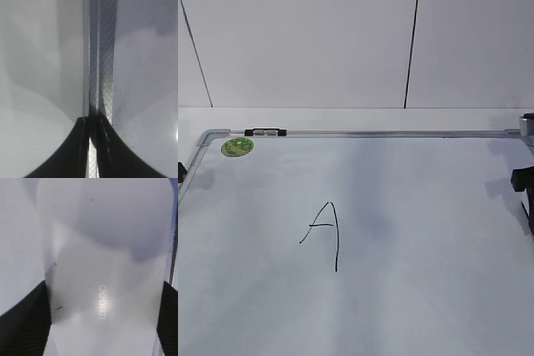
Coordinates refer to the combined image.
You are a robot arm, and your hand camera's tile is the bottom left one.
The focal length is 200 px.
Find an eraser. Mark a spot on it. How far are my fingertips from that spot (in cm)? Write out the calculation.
Where the fingertips would meet: at (103, 292), depth ≈ 12.1 cm
Eraser: at (104, 241), depth ≈ 9.5 cm
Ahead = object depth - fingertip depth = 9.5 - 12.1 = -2.6 cm
Right of the fingertips ≈ 0.1 cm
Down from the fingertips ≈ -3.0 cm
Distance = √(ahead² + right² + down²) = √((-2.6)² + 0.1² + (-3.0)²) = 4.0 cm
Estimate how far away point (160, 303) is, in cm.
10.3
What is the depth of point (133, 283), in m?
0.103
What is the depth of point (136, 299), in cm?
10.6
